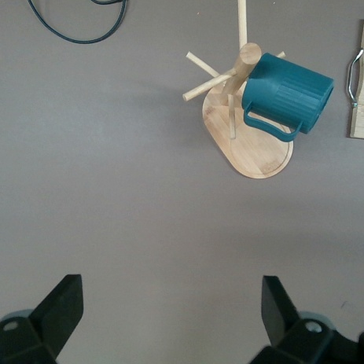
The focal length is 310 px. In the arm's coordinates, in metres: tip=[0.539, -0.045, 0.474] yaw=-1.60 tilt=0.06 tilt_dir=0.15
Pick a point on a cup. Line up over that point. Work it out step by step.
Cup: at (286, 96)
Spot straight below the gripper: (189, 201)
Error right in the image ~ 0.128 m
Error up in the image ~ 0.155 m
Image right, in the arm's axes = (cos(yaw), sin(yaw)) = (cos(-1.60), sin(-1.60)) = (-0.029, -1.000)
Image up, in the arm's axes = (-sin(yaw), cos(yaw)) = (1.000, -0.029)
Move = error right * image right + error up * image up = 0.128 * (-0.029, -1.000) + 0.155 * (1.000, -0.029) = (0.151, -0.132) m
Goal = tip + move = (0.539, -0.045) + (0.151, -0.132) = (0.690, -0.177) m
Length of the move = sqrt(0.151**2 + (-0.132)**2) = 0.201 m
Lined up before the move (within 0.02 m)? 0.201 >= 0.02, so no
